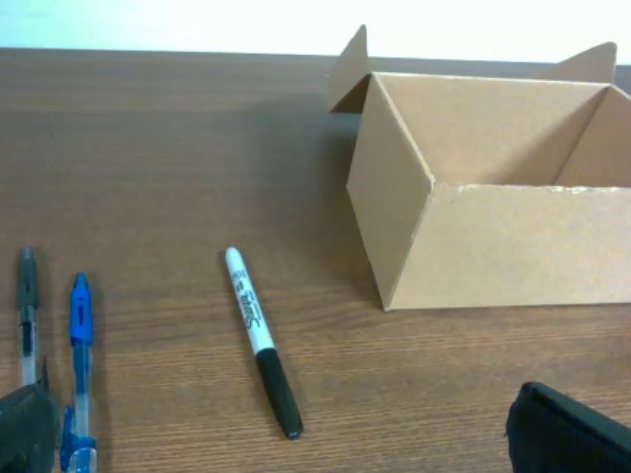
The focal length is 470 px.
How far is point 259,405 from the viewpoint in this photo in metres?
0.242

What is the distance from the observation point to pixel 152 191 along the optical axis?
1.186ft

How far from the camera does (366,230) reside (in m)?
0.339

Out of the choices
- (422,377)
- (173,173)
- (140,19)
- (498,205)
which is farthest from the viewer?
(140,19)

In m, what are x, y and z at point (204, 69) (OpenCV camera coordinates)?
(-0.127, -0.190, 0.531)

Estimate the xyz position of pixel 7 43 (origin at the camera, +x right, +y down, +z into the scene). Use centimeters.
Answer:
(-35.5, -22.3, 52.2)

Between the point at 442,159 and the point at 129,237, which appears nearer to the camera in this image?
the point at 129,237

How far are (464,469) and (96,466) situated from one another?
0.578 ft

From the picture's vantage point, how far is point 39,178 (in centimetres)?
35.6

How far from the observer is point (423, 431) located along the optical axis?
243 millimetres

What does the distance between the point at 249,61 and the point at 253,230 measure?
12.04 inches

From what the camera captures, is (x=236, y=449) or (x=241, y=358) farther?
(x=241, y=358)

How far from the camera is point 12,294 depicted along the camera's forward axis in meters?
0.271

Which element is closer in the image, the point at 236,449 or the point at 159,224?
the point at 236,449

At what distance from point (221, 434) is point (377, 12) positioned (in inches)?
20.85

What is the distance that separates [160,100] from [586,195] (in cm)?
38.7

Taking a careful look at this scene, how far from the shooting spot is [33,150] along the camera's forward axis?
38.1cm

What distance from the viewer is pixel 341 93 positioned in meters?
0.406

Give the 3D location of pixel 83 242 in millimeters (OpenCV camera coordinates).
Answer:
(-159, 4, 311)

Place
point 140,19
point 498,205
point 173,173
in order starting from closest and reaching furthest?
point 498,205 → point 173,173 → point 140,19

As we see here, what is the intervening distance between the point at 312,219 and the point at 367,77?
0.112 meters

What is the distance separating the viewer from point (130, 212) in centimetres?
34.0

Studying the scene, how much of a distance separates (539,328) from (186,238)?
242 mm
